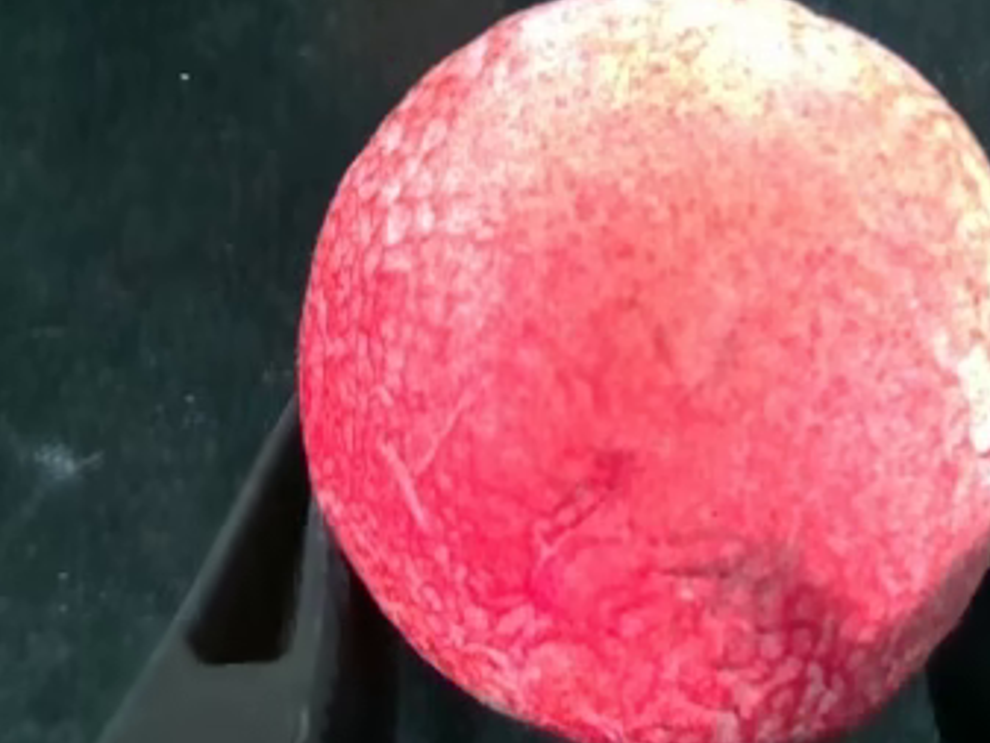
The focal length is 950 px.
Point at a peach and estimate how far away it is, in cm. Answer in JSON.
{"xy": [671, 371], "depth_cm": 6.3}
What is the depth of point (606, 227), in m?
0.064
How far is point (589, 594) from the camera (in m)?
0.065
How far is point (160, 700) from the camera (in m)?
0.070
